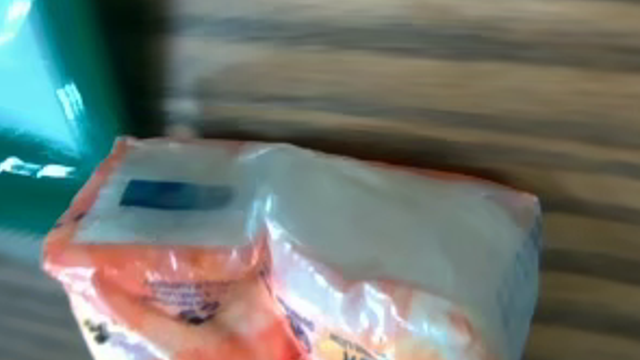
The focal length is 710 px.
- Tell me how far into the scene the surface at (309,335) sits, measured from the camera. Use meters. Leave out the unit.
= 0.072
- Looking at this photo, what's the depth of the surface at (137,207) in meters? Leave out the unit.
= 0.082
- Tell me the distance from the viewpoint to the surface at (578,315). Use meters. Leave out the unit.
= 0.085
